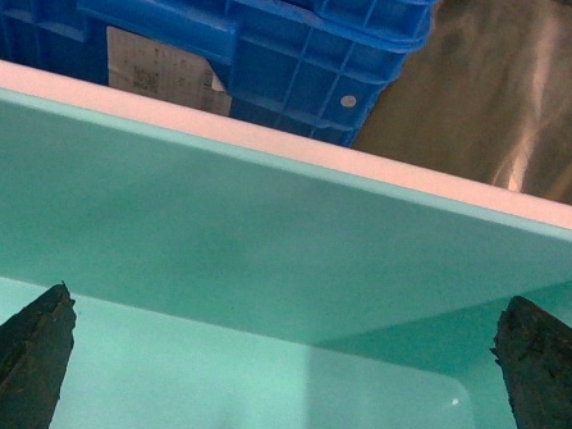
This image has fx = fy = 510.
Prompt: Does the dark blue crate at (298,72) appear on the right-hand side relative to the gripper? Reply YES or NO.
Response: YES

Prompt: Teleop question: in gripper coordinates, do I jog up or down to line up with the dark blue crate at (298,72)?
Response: down

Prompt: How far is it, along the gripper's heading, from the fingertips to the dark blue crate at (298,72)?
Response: 24.8 centimetres

